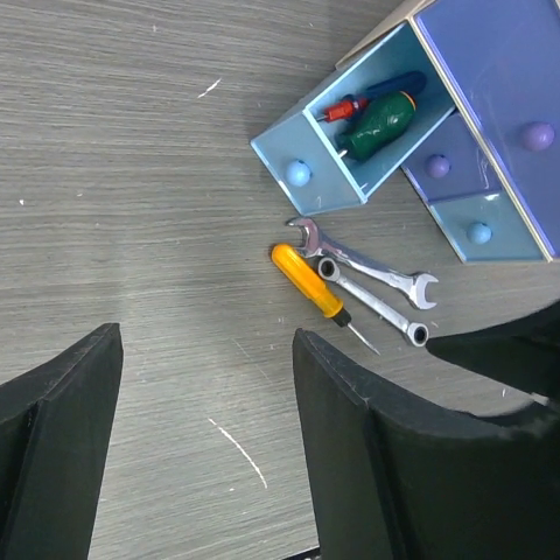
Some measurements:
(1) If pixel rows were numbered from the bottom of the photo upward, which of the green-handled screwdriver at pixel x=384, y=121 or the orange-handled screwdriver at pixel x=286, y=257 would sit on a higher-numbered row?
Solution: the green-handled screwdriver
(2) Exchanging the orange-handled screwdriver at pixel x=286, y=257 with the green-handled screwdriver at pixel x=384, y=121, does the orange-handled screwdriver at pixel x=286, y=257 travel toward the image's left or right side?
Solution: right
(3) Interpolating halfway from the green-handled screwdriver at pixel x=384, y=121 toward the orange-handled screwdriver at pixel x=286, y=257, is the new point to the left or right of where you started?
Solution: left
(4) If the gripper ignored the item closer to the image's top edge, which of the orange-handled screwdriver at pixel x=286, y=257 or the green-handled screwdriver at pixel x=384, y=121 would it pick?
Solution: the orange-handled screwdriver
